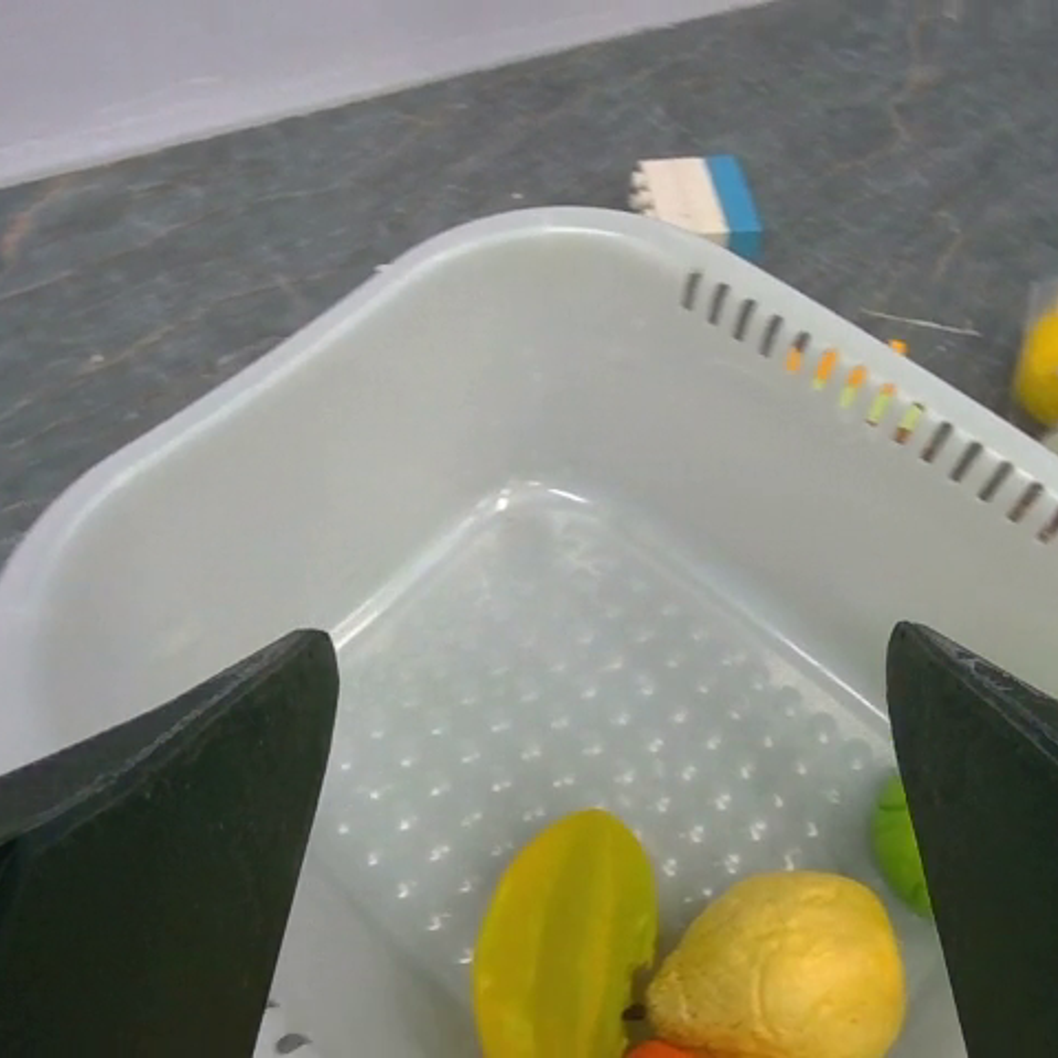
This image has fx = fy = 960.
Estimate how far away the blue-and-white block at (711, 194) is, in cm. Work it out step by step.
Physical span ≈ 7.5 cm
Endpoints: (639, 164), (756, 214)
Apparent span = √((756 - 639)² + (214 - 164)²) = 127 px
Depth = focal length × physical span / apparent span = 960 × 7.5 / 127 = 56.7 cm
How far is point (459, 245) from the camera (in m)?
0.348
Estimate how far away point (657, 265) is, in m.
0.355
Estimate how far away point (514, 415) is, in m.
0.419
